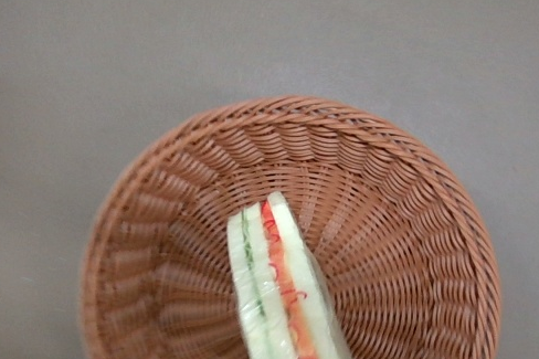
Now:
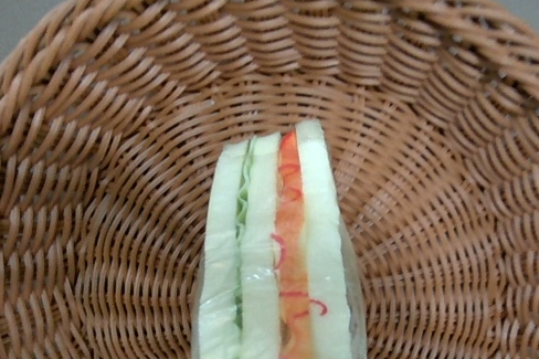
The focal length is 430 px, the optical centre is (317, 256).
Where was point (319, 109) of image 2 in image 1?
[283, 181]
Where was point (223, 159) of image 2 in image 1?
[230, 226]
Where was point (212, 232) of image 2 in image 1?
[236, 270]
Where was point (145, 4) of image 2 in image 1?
[171, 154]
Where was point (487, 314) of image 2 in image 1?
[419, 282]
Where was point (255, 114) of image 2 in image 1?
[244, 193]
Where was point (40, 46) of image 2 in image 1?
[122, 190]
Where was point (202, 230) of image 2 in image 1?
[228, 269]
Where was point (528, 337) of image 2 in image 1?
[445, 290]
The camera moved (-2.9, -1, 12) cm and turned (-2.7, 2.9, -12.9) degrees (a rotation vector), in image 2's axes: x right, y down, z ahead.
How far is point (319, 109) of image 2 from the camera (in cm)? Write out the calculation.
Match in image 1: (283, 181)
Lens distortion: small
Corrected for the turn = (283, 181) rotated by (2.7, -2.9, 12.9) degrees = (281, 151)
Shift in y = 151 - 109 = 42 px
Pixels from centre = 151 - 256 = -105 px
Depth = (focal length × move down - pixels from centre × move ahead) / shift = (430 × (-1) - (-105) × 12) / 42 = (-430 - (-1260)) / 42 = 830 / 42 = 19.8 cm
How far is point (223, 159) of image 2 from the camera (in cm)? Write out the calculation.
Match in image 1: (230, 226)
Lens distortion: small
Corrected for the turn = (230, 226) rotated by (2.7, -2.9, 12.9) degrees = (218, 184)
Shift in y = 184 - 159 = 25 px
Pixels from centre = 184 - 256 = -72 px
Depth = (focal length × move down - pixels from centre × move ahead) / shift = (430 × (-1) - (-72) × 12) / 25 = (-430 - (-864)) / 25 = 434 / 25 = 17.4 cm
